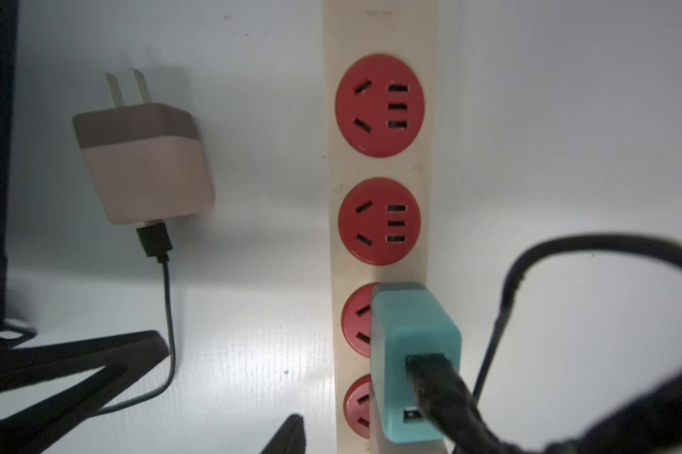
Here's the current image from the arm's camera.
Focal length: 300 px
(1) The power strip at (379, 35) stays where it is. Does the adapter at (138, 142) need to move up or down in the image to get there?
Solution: up
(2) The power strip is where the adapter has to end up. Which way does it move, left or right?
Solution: right
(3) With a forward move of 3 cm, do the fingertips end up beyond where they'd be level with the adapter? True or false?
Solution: false
